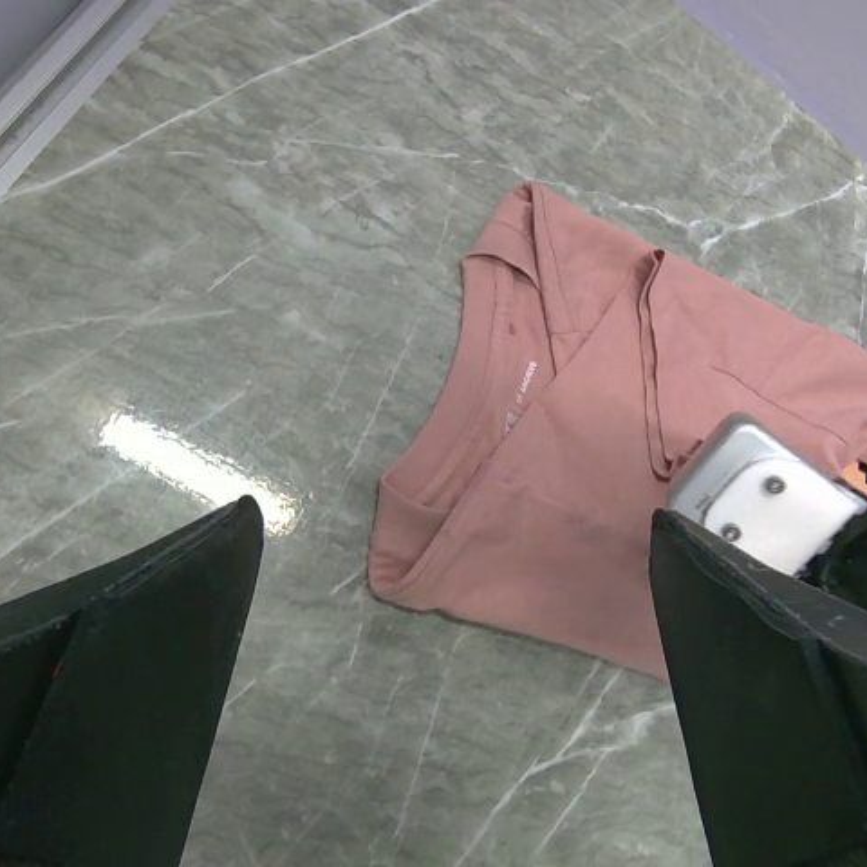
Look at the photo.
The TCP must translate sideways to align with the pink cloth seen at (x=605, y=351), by 2.9in to the right.
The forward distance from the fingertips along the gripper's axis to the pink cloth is 8.2in.
